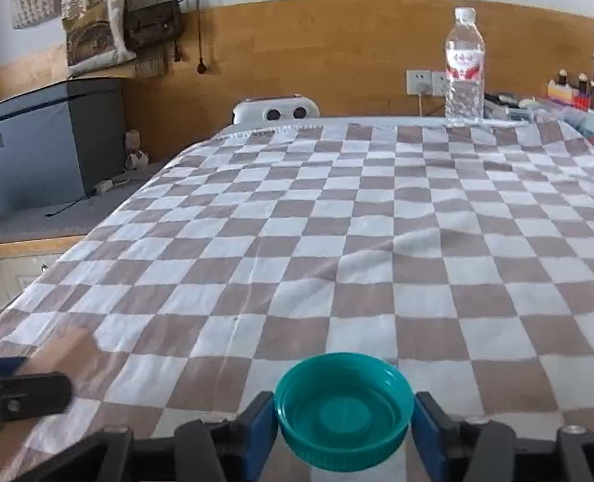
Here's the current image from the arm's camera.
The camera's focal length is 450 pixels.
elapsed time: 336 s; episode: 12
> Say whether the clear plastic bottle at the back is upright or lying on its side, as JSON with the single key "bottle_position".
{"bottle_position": "upright"}
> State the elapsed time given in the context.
The elapsed time is 336 s.
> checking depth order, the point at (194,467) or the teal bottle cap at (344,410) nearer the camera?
the point at (194,467)
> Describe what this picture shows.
A gripper holds a teal bottle cap over a surface covered with a brown and white checkered cloth, with a clear plastic bottle and other items in the background.
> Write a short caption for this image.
A teal cap held in a gripper above a checkered cloth.
